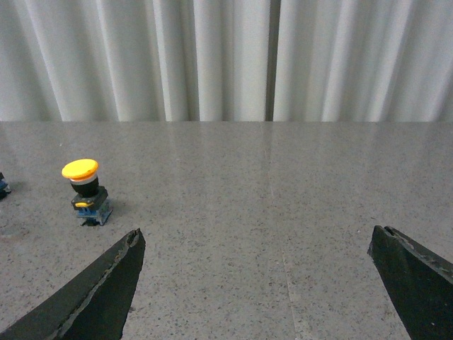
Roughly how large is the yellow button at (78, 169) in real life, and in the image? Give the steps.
True size: about 3.8 cm
Edges: (62, 169), (96, 169)
Apparent size = 96 - 62 = 34 px
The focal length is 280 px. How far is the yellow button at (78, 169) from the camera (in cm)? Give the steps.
Distance = focal length * true size / apparent size = 280 * 3.8 / 34 = 31.3 cm
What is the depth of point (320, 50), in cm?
63.4
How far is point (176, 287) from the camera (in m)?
0.27
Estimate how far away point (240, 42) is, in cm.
62.5
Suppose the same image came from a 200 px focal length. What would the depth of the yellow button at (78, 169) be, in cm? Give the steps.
Distance = focal length * true size / apparent size = 200 * 3.8 / 34 = 22.4 cm
